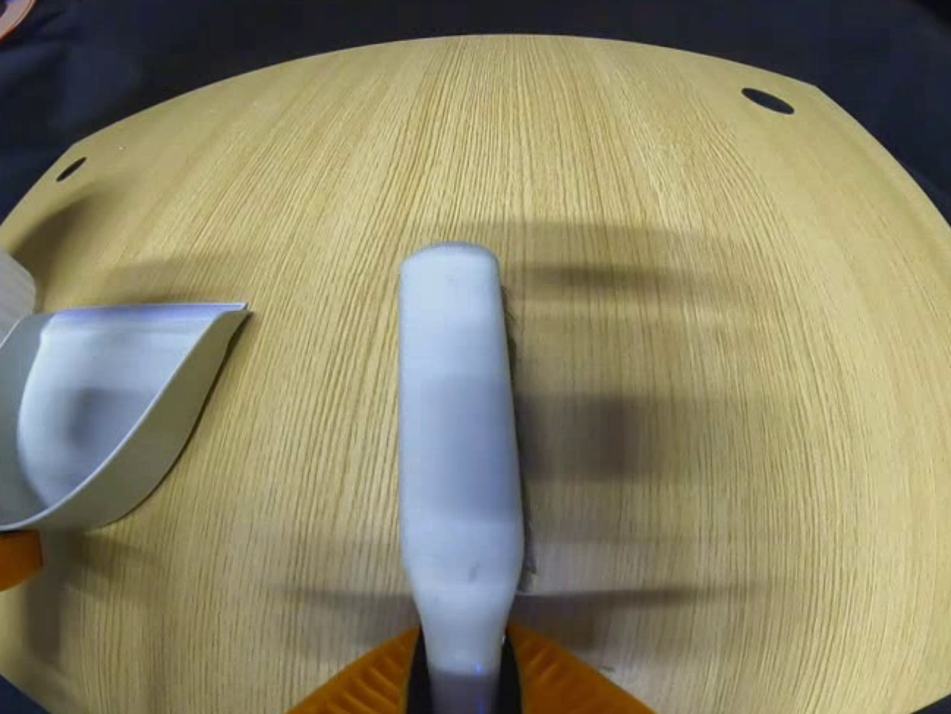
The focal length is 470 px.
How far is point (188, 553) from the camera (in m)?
0.169
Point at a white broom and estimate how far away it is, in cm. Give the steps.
Location: (459, 430)
Edge pixels: (412, 591), (519, 585)
Size in the image = √((519 - 412)² + (591 - 585)²) = 107 px
Real size ≈ 2.6 cm
Distance from the camera = focal length · real size / size in the image = 470 · 2.6 / 107 = 11.4 cm
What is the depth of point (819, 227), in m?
0.175
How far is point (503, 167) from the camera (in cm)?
21.6
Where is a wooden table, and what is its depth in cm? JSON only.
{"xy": [752, 400], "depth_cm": 15.4}
